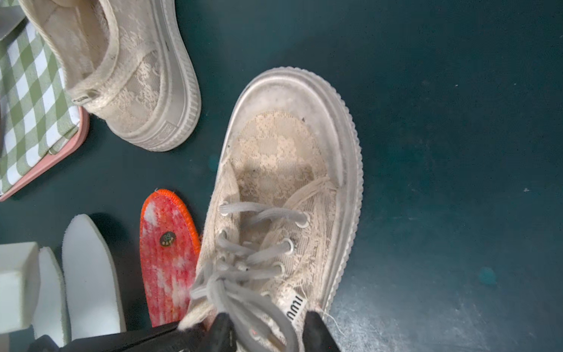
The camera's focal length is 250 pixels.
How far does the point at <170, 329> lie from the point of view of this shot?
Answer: That's 16.1 cm.
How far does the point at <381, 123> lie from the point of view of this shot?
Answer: That's 19.1 cm.
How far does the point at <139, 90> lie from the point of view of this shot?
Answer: That's 18.1 cm.
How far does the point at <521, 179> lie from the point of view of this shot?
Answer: That's 16.7 cm.
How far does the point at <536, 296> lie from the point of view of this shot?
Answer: That's 16.1 cm.
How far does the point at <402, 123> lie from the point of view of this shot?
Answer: That's 18.7 cm.
